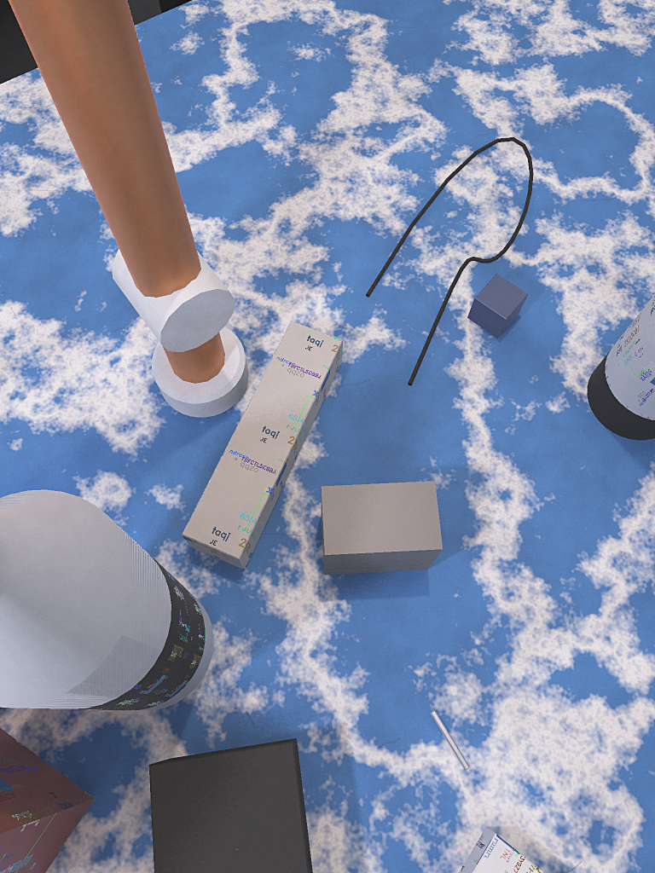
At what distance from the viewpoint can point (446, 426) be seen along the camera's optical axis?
0.569 metres

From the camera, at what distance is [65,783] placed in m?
0.457

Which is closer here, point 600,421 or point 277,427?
point 277,427

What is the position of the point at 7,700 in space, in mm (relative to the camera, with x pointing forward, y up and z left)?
(269, -101, 122)

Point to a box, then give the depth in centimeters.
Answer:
(264, 446), 52.0 centimeters

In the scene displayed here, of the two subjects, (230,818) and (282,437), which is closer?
(230,818)

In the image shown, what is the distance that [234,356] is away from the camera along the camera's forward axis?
551 millimetres

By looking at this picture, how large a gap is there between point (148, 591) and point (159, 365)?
269 millimetres

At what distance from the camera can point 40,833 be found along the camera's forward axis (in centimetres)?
39.2

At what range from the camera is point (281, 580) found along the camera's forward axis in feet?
1.713

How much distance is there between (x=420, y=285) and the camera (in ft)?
2.027

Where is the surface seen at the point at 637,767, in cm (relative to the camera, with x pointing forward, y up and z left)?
(47.8, -22.5, -21.1)

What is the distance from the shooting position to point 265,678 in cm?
49.7

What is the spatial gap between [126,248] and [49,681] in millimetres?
233

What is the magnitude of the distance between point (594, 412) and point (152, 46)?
0.569 metres

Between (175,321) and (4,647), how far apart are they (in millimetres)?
238

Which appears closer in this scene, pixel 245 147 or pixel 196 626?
pixel 196 626

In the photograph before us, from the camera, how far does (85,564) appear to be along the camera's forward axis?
0.269 m
